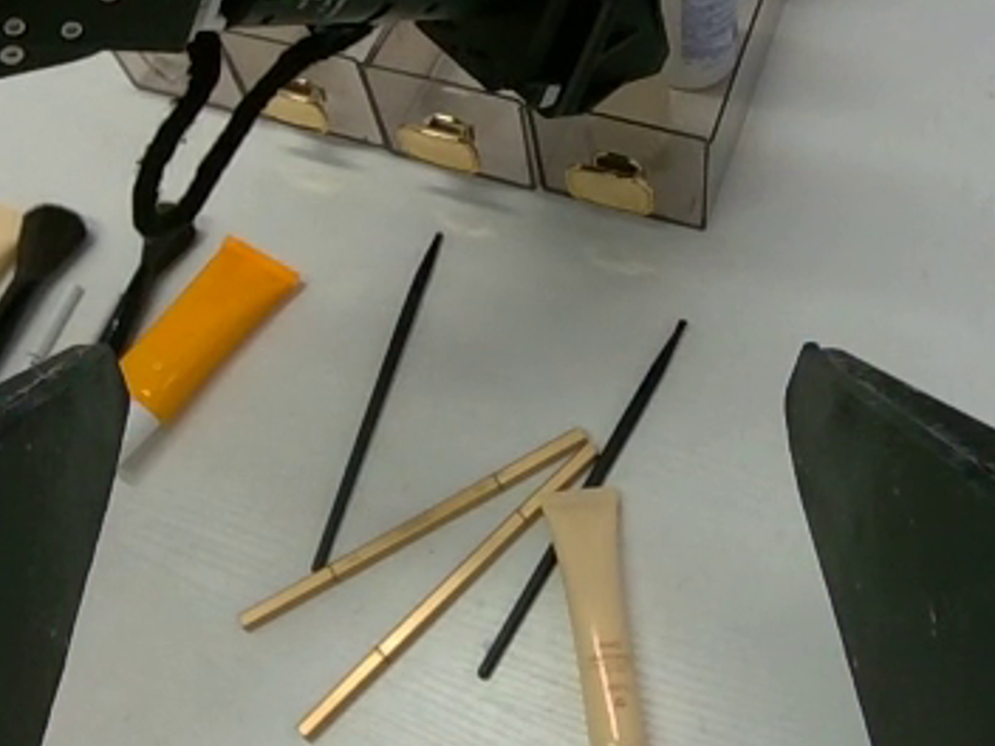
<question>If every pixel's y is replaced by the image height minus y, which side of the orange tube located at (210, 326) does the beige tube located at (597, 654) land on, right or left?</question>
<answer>Right</answer>
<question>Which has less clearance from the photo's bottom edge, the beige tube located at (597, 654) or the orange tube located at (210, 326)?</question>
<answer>The beige tube</answer>
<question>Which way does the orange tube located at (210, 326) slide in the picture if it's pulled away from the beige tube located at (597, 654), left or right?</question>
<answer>Left</answer>
